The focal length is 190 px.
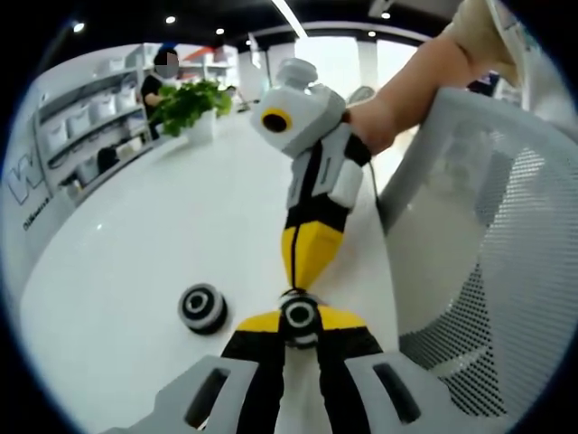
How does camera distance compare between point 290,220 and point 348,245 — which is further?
point 348,245

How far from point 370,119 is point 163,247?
0.987ft

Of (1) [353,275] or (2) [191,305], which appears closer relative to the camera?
(2) [191,305]

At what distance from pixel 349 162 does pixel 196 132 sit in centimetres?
76.4

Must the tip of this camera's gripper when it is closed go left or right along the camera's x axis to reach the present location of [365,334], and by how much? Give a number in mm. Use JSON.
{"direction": "right", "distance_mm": 28}

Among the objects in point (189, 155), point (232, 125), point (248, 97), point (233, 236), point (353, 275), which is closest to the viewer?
point (353, 275)

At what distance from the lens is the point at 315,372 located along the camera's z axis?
0.339 feet

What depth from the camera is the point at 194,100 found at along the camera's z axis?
54.8 cm

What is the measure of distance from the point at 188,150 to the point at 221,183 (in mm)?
451

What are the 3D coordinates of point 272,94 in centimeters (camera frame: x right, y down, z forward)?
(-1.9, -10.4, 13.0)

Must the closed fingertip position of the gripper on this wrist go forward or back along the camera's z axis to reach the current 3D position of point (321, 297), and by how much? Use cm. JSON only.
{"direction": "forward", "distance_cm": 3.6}

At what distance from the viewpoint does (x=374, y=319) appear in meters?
0.13

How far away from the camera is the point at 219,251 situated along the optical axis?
7.94 inches

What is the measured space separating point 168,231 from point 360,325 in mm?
275

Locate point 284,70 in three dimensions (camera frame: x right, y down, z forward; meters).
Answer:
(-0.009, -0.129, 0.125)

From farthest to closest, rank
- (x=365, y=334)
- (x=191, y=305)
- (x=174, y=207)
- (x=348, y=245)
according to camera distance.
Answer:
1. (x=174, y=207)
2. (x=348, y=245)
3. (x=191, y=305)
4. (x=365, y=334)

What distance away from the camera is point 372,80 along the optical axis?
12.057 ft

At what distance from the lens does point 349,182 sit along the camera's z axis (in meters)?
0.13

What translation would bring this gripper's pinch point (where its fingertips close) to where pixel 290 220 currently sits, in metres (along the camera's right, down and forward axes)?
(-0.008, -0.061, 0.050)

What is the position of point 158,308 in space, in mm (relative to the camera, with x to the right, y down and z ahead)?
(-138, 87, 143)

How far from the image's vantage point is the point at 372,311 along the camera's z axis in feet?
0.44

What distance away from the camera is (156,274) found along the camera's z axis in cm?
17.9

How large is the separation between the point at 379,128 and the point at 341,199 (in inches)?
4.70

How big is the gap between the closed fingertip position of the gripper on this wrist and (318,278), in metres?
0.05

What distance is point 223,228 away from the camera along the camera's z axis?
0.767 feet

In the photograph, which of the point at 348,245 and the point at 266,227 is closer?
the point at 348,245

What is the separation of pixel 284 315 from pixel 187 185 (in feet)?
1.16
